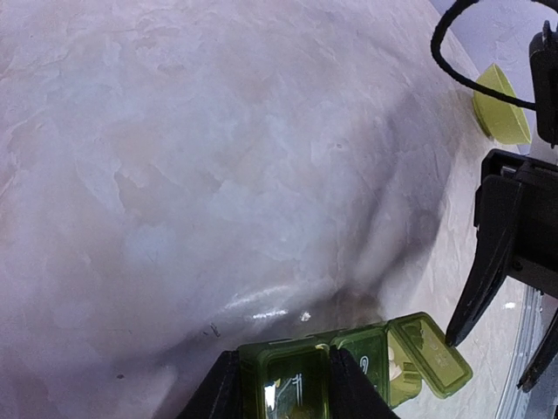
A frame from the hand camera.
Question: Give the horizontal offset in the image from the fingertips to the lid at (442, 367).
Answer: Seen from the wrist camera, the lid at (442, 367) is offset from the fingertips by 6.1 centimetres right.

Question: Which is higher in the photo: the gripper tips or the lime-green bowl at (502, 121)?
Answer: In the photo, the lime-green bowl at (502, 121) appears higher than the gripper tips.

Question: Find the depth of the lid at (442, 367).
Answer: The camera depth at the lid at (442, 367) is 9.6 centimetres.

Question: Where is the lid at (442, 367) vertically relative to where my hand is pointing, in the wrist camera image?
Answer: The up/down offset of the lid at (442, 367) from the tool axis, in the end effector's frame, is 0.9 centimetres down.

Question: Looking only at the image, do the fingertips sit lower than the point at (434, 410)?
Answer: No.

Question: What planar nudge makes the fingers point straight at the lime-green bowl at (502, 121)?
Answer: Centering the claw on the lime-green bowl means moving it 26.3 centimetres right and 5.4 centimetres up.

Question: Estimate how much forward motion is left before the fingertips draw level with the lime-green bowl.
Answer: The approach-axis offset between the TCP and the lime-green bowl is 24.0 centimetres.

